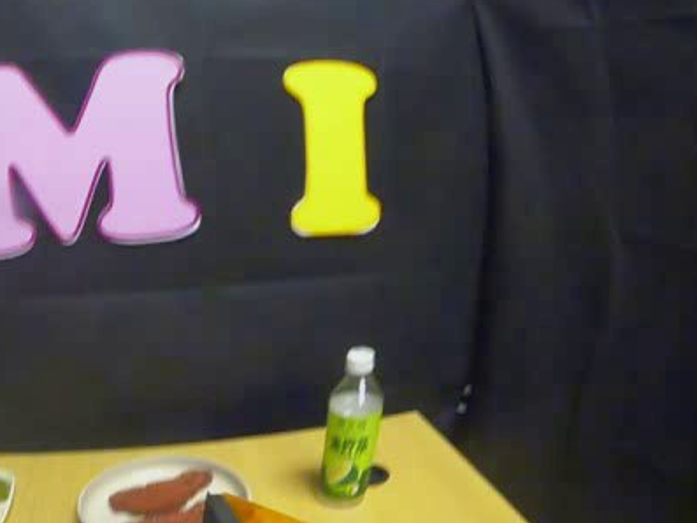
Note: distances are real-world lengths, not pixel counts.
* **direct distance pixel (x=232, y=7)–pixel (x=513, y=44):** 51.7 cm.
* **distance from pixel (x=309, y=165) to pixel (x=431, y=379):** 51.6 cm.
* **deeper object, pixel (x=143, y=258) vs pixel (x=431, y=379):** Pixel (x=431, y=379).
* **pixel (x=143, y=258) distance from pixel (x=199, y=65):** 33.5 cm.
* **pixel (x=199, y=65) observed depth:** 77.4 cm.
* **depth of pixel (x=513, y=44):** 96.5 cm.
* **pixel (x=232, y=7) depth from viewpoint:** 78.7 cm.
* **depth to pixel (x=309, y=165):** 88.2 cm.
